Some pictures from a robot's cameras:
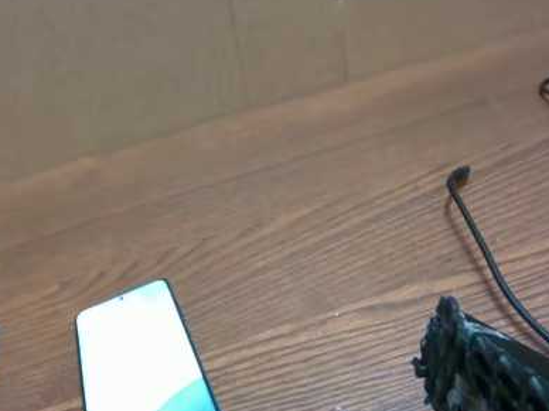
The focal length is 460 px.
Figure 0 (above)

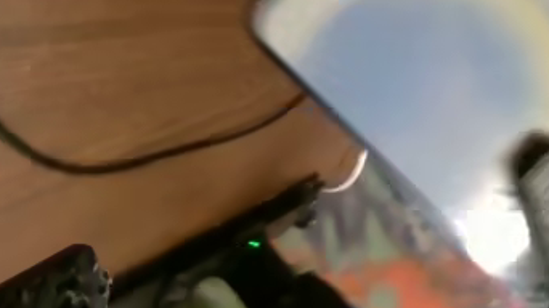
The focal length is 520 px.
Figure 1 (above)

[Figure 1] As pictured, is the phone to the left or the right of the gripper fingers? right
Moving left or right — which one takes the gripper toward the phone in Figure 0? left
